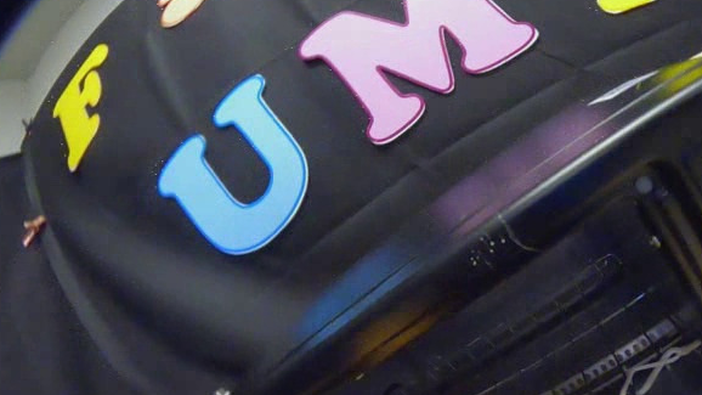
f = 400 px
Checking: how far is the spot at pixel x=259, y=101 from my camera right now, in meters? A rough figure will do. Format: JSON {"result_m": 0.77}
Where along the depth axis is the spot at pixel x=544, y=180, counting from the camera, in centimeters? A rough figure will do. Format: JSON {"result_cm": 9}
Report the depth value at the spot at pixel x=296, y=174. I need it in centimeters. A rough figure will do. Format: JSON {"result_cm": 76}
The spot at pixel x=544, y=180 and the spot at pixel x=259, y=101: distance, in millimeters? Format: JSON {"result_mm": 754}
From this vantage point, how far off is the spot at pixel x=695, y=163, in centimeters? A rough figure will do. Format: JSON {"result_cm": 7}
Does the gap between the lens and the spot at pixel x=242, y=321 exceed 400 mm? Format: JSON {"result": true}
